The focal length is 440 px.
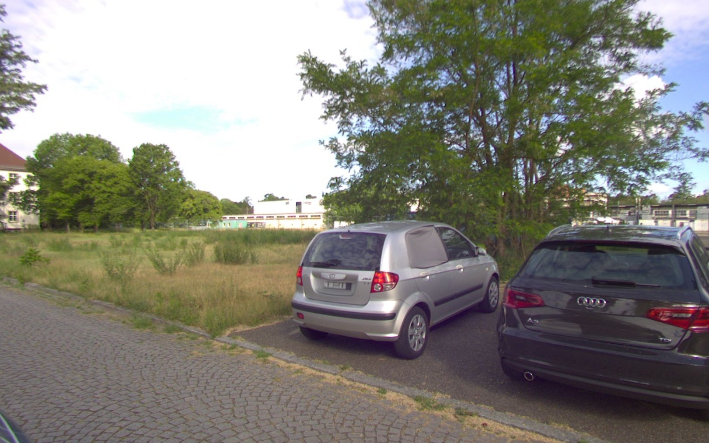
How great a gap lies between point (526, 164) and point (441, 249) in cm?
1205

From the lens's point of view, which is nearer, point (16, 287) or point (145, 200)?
point (16, 287)

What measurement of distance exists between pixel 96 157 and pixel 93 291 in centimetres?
7912

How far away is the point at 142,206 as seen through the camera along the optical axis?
54.5 metres

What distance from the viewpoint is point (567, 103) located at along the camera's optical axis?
28.0 ft

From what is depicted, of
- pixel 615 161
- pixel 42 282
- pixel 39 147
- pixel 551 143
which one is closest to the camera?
pixel 551 143

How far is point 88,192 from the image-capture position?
6028 centimetres

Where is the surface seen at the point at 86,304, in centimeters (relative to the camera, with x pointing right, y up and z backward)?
(-533, -160, -873)

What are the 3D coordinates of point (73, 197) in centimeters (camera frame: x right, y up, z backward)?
(-3981, 328, -6188)

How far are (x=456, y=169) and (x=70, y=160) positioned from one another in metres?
83.9

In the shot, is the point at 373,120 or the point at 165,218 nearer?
the point at 373,120

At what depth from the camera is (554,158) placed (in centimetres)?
999

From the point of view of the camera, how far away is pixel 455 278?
5.49m

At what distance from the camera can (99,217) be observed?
62.9m

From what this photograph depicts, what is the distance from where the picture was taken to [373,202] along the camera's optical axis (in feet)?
33.5

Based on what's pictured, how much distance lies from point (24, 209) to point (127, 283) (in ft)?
267

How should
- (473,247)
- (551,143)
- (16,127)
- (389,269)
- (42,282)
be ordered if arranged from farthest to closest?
(16,127)
(42,282)
(551,143)
(473,247)
(389,269)

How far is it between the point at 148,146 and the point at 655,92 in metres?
56.6

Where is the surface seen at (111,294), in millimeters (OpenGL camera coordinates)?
(-4778, -1385, -8624)

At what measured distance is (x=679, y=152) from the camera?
12.5 meters

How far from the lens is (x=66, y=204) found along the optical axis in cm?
6046

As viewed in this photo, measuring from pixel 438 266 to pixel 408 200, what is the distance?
11.0ft
